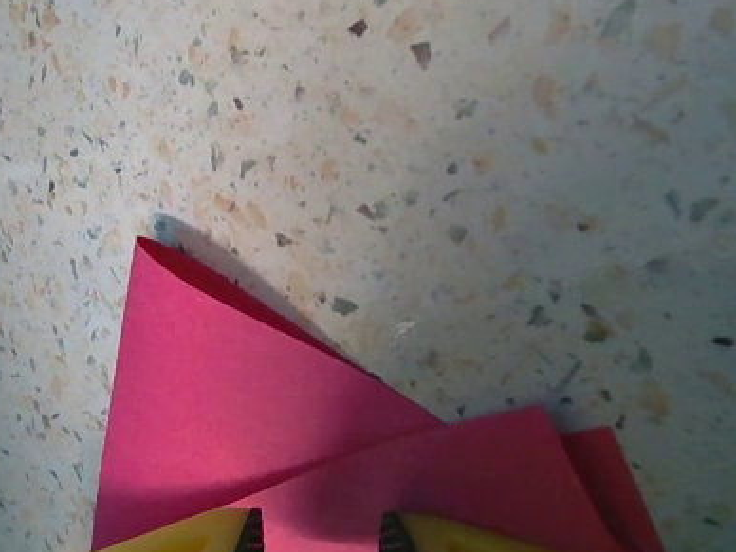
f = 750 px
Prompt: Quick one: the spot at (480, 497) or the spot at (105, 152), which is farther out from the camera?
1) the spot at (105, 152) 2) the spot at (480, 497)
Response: 1)

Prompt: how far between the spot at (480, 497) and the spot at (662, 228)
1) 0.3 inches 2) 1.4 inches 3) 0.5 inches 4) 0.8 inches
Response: 2)

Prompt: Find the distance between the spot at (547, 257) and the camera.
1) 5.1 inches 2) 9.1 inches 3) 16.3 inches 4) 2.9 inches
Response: 4)

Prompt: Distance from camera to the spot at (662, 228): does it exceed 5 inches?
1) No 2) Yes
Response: 1)

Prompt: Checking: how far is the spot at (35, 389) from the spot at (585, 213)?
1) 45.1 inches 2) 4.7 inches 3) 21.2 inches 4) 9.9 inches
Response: 2)

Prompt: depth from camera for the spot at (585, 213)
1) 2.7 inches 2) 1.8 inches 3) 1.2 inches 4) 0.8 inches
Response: 1)

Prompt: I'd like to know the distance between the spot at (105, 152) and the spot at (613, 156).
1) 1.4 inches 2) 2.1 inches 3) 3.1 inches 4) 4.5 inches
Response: 3)

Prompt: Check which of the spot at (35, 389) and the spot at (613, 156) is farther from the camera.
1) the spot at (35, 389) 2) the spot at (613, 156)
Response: 1)

